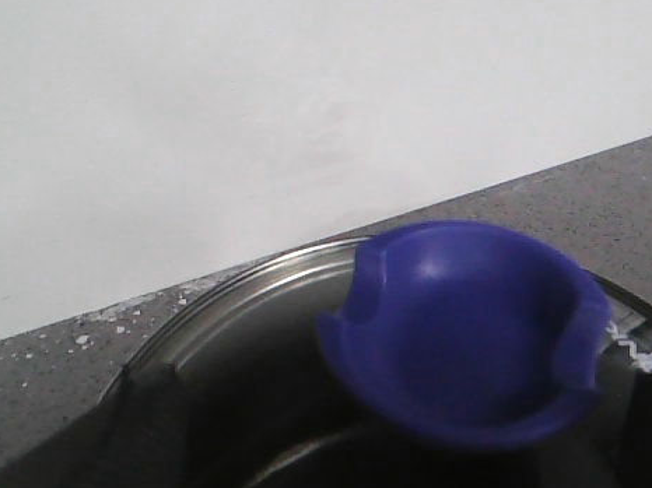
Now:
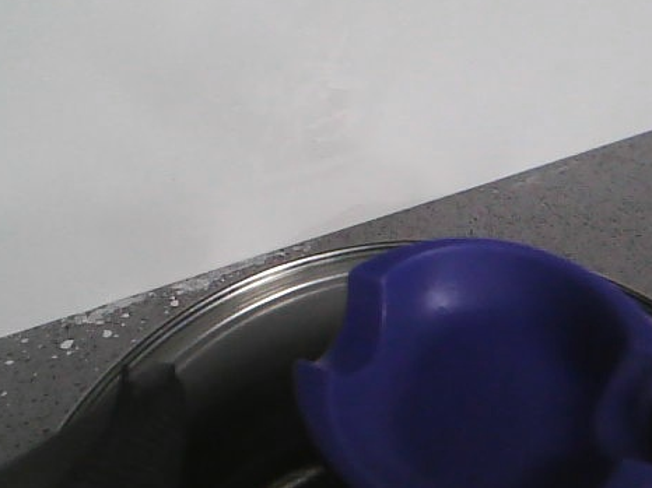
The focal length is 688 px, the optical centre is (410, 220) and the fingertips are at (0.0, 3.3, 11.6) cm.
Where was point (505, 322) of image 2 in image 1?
[482, 288]
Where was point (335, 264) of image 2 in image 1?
[335, 254]
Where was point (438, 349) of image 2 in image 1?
[427, 309]
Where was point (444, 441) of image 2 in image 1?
[429, 375]
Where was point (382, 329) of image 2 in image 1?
[383, 292]
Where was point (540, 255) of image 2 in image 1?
[513, 235]
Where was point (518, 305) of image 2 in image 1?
[491, 275]
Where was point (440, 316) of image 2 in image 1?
[429, 283]
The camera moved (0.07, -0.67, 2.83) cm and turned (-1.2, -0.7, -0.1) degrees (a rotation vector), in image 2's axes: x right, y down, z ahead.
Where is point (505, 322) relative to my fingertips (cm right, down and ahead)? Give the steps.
In image 1: (482, 288)
Lens distortion: small
With the camera's turn undone = (482, 288) rotated by (1.2, 0.7, 0.1) degrees = (490, 274)
Shift in y = 274 - 322 = -48 px
Pixels from centre = 274 - 220 = 54 px
Depth = (focal length * move down - pixels from centre * move ahead) / shift = (688 * (-0.67) - 54 * 2.83) / (-48) = (-460.96 - 152.82) / (-48) = -613.78 / (-48) = 12.8 cm
Right of the camera = (x - centre x) * depth / focal length = (505 - 410) * 12.8 / 688 = 1.8 cm
Down from the camera = (y - centre y) * depth / focal length = (322 - 220) * 12.8 / 688 = 1.9 cm
From the fingertips = (right, down, depth) - fingertips = (1.8, 1.9, 12.8) - (0.0, 3.3, 11.6) = (1.8, -1.4, 1.2) cm
Between the fingers? no
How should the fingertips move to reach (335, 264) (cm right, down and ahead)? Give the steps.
In image 1: (335, 254)
Lens distortion: small
With the camera's turn undone = (335, 254) rotated by (1.2, 0.7, 0.1) degrees = (344, 239)
Shift in y = 239 - 264 = -25 px
Pixels from centre = 239 - 220 = 19 px
Depth = (focal length * move down - pixels from centre * move ahead) / shift = (688 * (-0.67) - 19 * 2.83) / (-25) = (-460.96 - 53.77) / (-25) = -514.73 / (-25) = 20.6 cm
Right of the camera = (x - centre x) * depth / focal length = (335 - 410) * 20.6 / 688 = -2.2 cm
Down from the camera = (y - centre y) * depth / focal length = (264 - 220) * 20.6 / 688 = 1.3 cm
From the fingertips = (right, down, depth) - fingertips = (-2.2, 1.3, 20.6) - (0.0, 3.3, 11.6) = (-2.2, -2.0, 9.0) cm
Between the fingers? no
